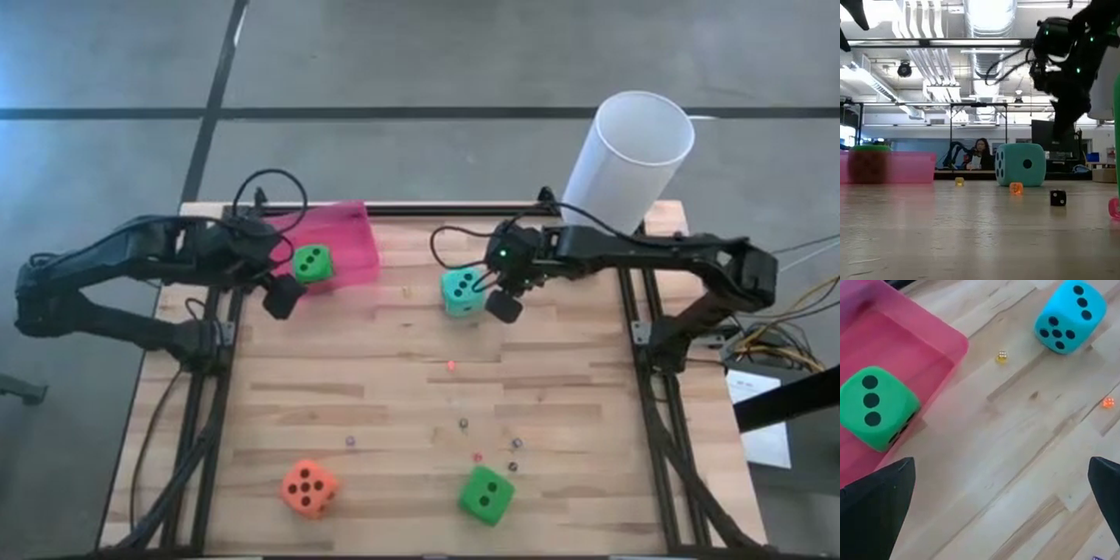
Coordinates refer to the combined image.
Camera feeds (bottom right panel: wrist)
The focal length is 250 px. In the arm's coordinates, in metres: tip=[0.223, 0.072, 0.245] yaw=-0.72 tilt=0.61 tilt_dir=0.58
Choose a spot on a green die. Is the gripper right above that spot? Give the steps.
Green die: pixel (874, 407)
Going straight down, the gripper lands at: (955, 478)
Error right in the picture ≈ -0.099 m
Error up in the picture ≈ 0.075 m
Picture right, in the arm's axes = (cos(yaw), sin(yaw)) = (cos(-0.72), sin(-0.72)) = (0.752, -0.659)
Picture up, in the arm's axes = (-sin(yaw), cos(yaw)) = (0.659, 0.752)
Move = error right · picture right + error up · picture up = -0.099 · (0.752, -0.659) + 0.075 · (0.659, 0.752) = (-0.025, 0.122) m
Goal = tip + move = (0.223, 0.072) + (-0.025, 0.122) = (0.198, 0.194) m
Length of the move = √((-0.025)² + 0.122²) = 0.125 m
Lined up (within 0.02 m)? 0.125 ≥ 0.02, so no
